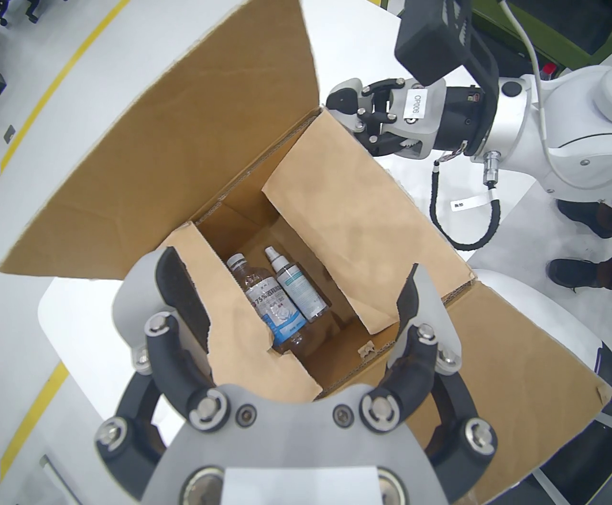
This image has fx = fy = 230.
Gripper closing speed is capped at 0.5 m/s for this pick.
Q: How far are the small white spray bottle near 296,287 and the open brown cardboard box near 358,205 from each other in inches? Roughly is fine. Just the number.
A: 7
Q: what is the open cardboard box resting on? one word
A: table
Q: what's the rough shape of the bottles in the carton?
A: roughly cylindrical
Q: So how far away from us is the spot at pixel 507,62 in this picture in inches? Roughly is fine. Just the number.
A: 30
Q: Quick one: the small white spray bottle near 296,287 nearer the lens than the open brown cardboard box near 358,205? (yes/no)
A: no
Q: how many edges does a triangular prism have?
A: A triangular prism has nine edges.
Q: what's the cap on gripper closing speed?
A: 0.5 m/s
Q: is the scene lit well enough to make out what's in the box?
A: Yes, the lighting is bright and the contents are easy to make out.
